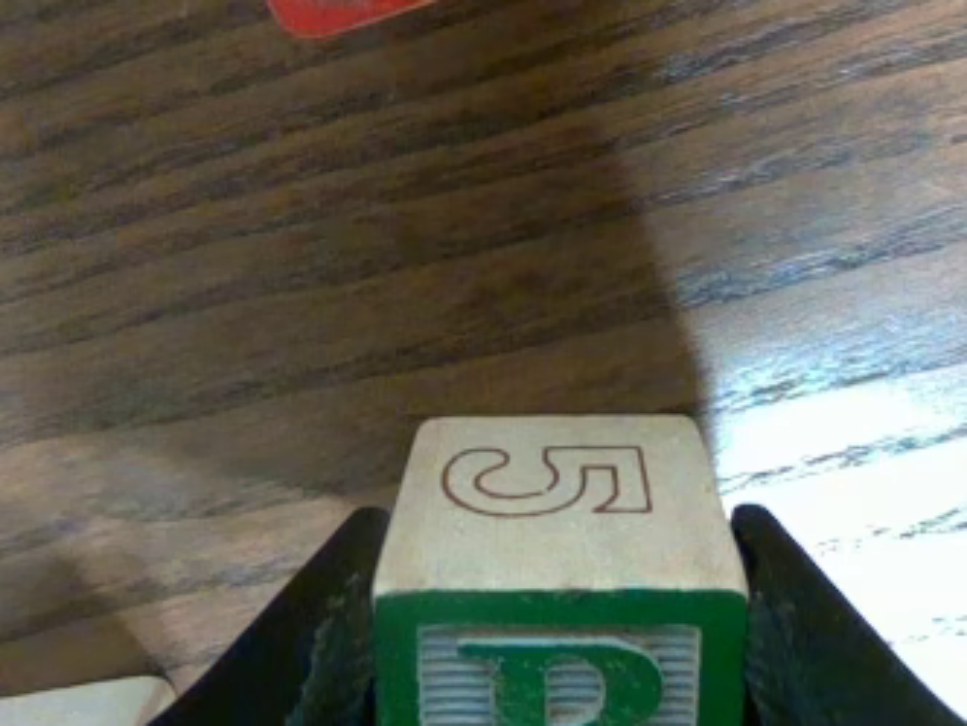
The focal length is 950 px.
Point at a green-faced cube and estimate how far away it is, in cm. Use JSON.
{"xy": [557, 581], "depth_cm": 7.4}
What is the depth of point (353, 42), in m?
0.093
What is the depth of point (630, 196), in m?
0.097
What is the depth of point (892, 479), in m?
0.105
